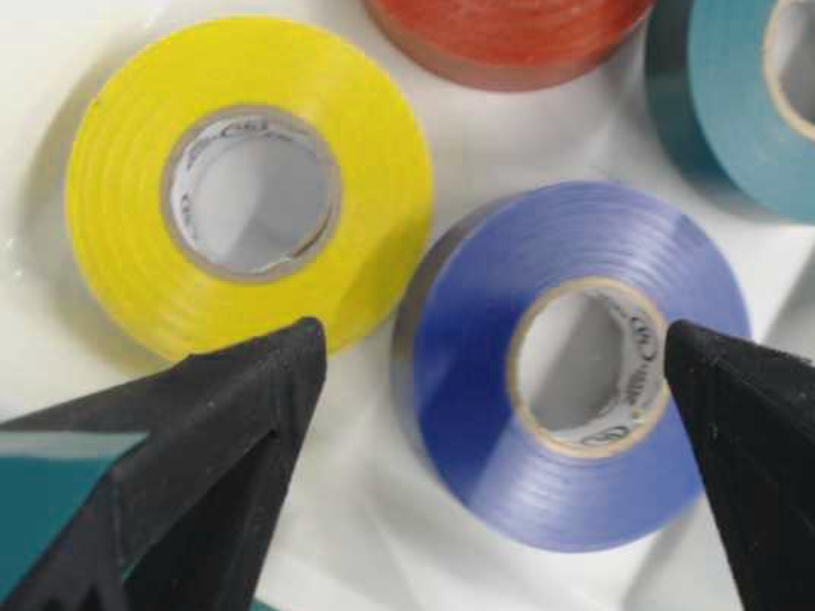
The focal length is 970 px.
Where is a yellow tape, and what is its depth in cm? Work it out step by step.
Pixel: (180, 307)
Edge pixels: (68, 194), (431, 176)
Size in the image = √((431 − 68)² + (194 − 176)²) = 363 px
Real size ≈ 7.3 cm
Depth = focal length × real size / size in the image = 970 × 7.3 / 363 = 19.5 cm
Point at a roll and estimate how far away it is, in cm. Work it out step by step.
Pixel: (586, 485)
Edge pixels: (508, 533), (616, 186)
Size in the image = √((616 − 508)² + (533 − 186)²) = 363 px
Real size ≈ 7.3 cm
Depth = focal length × real size / size in the image = 970 × 7.3 / 363 = 19.5 cm
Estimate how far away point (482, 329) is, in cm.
19.0
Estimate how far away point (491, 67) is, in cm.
20.8
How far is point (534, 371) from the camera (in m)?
0.207
